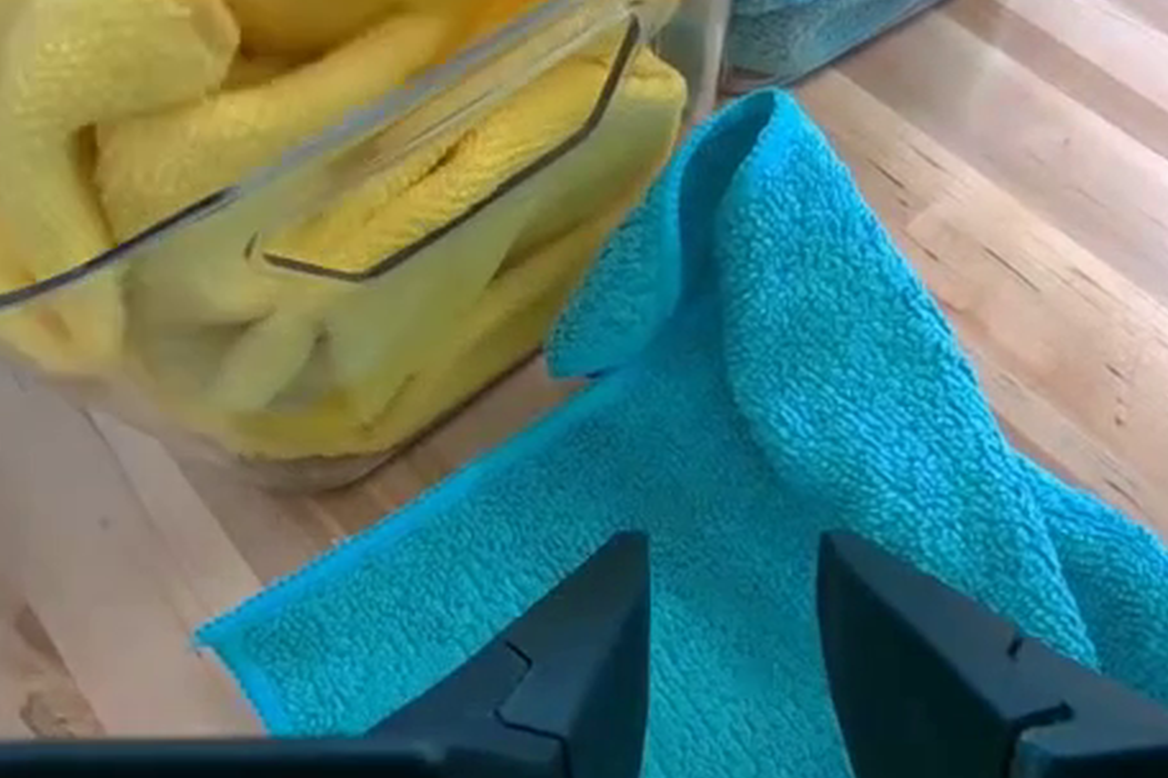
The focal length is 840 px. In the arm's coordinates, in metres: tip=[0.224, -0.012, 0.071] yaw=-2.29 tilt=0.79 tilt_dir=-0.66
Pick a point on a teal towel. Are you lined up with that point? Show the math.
Teal towel: pixel (779, 420)
Spot straight below the gripper: (736, 672)
Gap right in the image: about 0.011 m
Gap up in the image: about 0.051 m
Image right, in the arm's axes = (cos(yaw), sin(yaw)) = (cos(-2.29), sin(-2.29)) = (-0.659, -0.752)
Image up, in the arm's axes = (-sin(yaw), cos(yaw)) = (0.752, -0.659)
Move = gap right * image right + gap up * image up = 0.011 * (-0.659, -0.752) + 0.051 * (0.752, -0.659) = (0.031, -0.042) m
Target = tip + move = (0.224, -0.012) + (0.031, -0.042) = (0.255, -0.054) m
Length of the move = sqrt(0.031^2 + (-0.042)^2) = 0.052 m
Lined up (within 0.02 m)? 0.052 >= 0.02, so no
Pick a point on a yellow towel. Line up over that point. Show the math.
Yellow towel: pixel (147, 72)
Spot straight below the gripper: (736, 672)
Gap right in the image: about -0.077 m
Gap up in the image: about 0.061 m
Image right, in the arm's axes = (cos(yaw), sin(yaw)) = (cos(-2.29), sin(-2.29)) = (-0.659, -0.752)
Image up, in the arm's axes = (-sin(yaw), cos(yaw)) = (0.752, -0.659)
Move = gap right * image right + gap up * image up = -0.077 * (-0.659, -0.752) + 0.061 * (0.752, -0.659) = (0.097, 0.018) m
Target = tip + move = (0.224, -0.012) + (0.097, 0.018) = (0.321, 0.006) m
Length of the move = sqrt(0.097^2 + 0.018^2) = 0.099 m
Lined up before the move (within 0.02 m)? 0.099 >= 0.02, so no
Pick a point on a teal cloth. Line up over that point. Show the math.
Teal cloth: pixel (813, 8)
Spot straight below the gripper: (736, 672)
Gap right in the image: about 0.030 m
Gap up in the image: about 0.198 m
Image right, in the arm's axes = (cos(yaw), sin(yaw)) = (cos(-2.29), sin(-2.29)) = (-0.659, -0.752)
Image up, in the arm's axes = (-sin(yaw), cos(yaw)) = (0.752, -0.659)
Move = gap right * image right + gap up * image up = 0.030 * (-0.659, -0.752) + 0.198 * (0.752, -0.659) = (0.129, -0.153) m
Target = tip + move = (0.224, -0.012) + (0.129, -0.153) = (0.353, -0.165) m
Length of the move = sqrt(0.129^2 + (-0.153)^2) = 0.200 m
Lined up before the move (within 0.02 m)? 0.200 >= 0.02, so no
